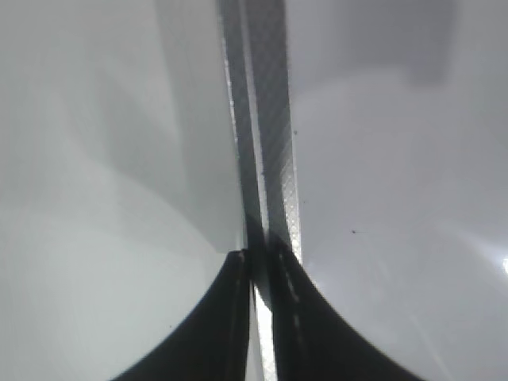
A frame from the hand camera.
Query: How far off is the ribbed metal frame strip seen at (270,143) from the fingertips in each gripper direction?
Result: To get to the ribbed metal frame strip seen at (270,143): 0.3 cm to the right, 3.9 cm up and 1.6 cm forward.
